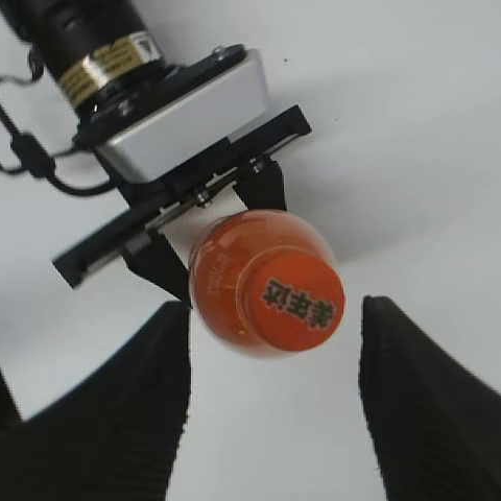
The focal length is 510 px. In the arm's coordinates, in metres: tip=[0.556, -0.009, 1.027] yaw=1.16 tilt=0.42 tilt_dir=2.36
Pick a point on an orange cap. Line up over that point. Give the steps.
Orange cap: pixel (292, 294)
Where the gripper would land: (263, 316)
Error right in the picture ≈ 0.009 m
Error up in the picture ≈ 0.006 m
Picture right, in the arm's axes = (cos(yaw), sin(yaw)) = (cos(1.16), sin(1.16)) = (0.399, 0.917)
Picture up, in the arm's axes = (-sin(yaw), cos(yaw)) = (-0.917, 0.399)
Move = error right · picture right + error up · picture up = 0.009 · (0.399, 0.917) + 0.006 · (-0.917, 0.399) = (-0.002, 0.011) m
Target = tip + move = (0.556, -0.009) + (-0.002, 0.011) = (0.554, 0.002) m
Length of the move = √((-0.002)² + 0.011²) = 0.011 m
Lined up before moving (within 0.02 m)? 0.011 < 0.02, so yes
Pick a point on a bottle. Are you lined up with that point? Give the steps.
Bottle: pixel (264, 281)
Where the gripper would land: (263, 316)
Error right in the picture ≈ 0.001 m
Error up in the picture ≈ 0.009 m
Picture right, in the arm's axes = (cos(yaw), sin(yaw)) = (cos(1.16), sin(1.16)) = (0.399, 0.917)
Picture up, in the arm's axes = (-sin(yaw), cos(yaw)) = (-0.917, 0.399)
Move = error right · picture right + error up · picture up = 0.001 · (0.399, 0.917) + 0.009 · (-0.917, 0.399) = (-0.008, 0.005) m
Target = tip + move = (0.556, -0.009) + (-0.008, 0.005) = (0.548, -0.004) m
Length of the move = √((-0.008)² + 0.005²) = 0.009 m
Lined up (within 0.02 m)? 0.009 < 0.02, so yes
